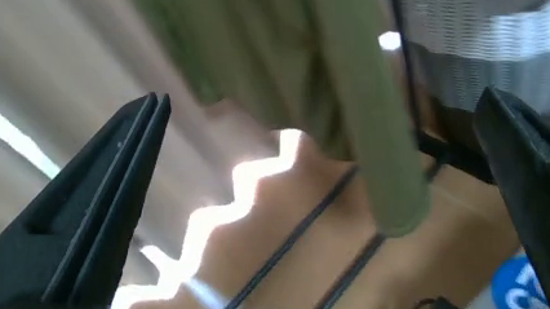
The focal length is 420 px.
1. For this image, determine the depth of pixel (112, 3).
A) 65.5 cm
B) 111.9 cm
A
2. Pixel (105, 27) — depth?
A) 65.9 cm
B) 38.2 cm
A
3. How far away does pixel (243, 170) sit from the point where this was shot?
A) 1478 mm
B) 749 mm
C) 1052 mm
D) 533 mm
C
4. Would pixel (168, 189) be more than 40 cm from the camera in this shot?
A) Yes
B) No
A
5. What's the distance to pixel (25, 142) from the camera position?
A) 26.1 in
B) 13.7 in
A
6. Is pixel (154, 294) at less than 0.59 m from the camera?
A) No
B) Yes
A
